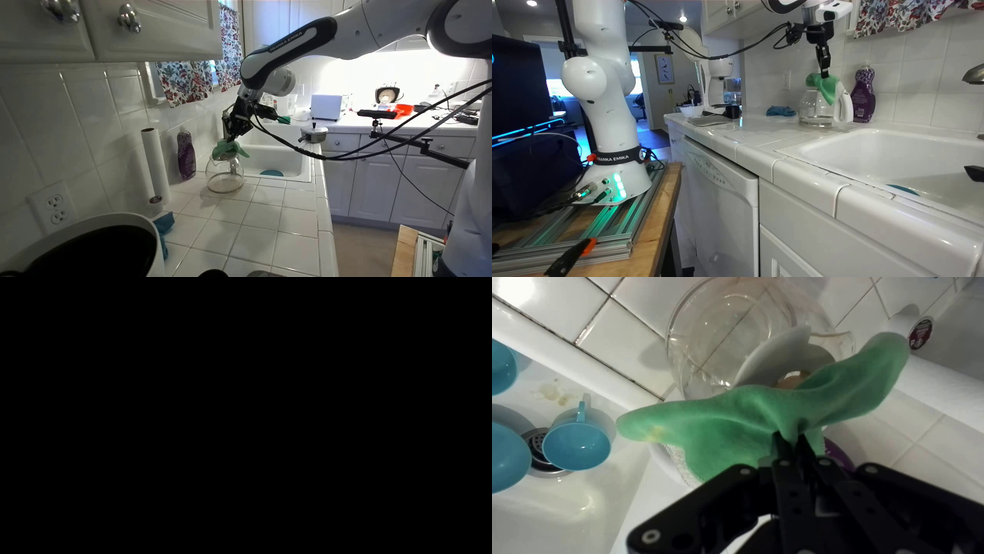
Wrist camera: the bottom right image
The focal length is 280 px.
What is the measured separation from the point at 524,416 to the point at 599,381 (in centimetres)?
26.9

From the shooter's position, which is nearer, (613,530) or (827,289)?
(827,289)

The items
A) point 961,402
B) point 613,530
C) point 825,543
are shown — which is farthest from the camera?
point 613,530

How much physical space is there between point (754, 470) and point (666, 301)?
0.710 ft

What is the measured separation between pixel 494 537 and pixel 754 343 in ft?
1.733

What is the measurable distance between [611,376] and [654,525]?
0.237 metres

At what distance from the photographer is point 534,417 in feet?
1.516

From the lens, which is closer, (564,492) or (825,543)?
(825,543)

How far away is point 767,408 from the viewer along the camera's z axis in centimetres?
15.6

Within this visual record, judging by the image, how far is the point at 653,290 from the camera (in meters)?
0.263

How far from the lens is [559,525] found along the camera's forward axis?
54.9 centimetres

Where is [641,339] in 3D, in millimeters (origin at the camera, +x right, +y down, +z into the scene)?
(-99, -78, 282)

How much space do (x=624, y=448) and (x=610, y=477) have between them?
0.233ft

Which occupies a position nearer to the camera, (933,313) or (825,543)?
(825,543)

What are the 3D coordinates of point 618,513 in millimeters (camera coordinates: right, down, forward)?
(-226, 180, 527)

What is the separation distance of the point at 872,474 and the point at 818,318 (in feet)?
0.910

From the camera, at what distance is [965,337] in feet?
1.346

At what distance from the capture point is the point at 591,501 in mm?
570

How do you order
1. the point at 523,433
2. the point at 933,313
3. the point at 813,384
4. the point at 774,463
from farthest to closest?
the point at 523,433 → the point at 933,313 → the point at 813,384 → the point at 774,463

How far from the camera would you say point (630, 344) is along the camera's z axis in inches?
11.00

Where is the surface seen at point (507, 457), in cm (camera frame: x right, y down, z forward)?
(-37.3, 6.4, 45.2)

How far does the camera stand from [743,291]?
0.296 meters

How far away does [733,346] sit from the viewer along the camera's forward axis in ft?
1.055
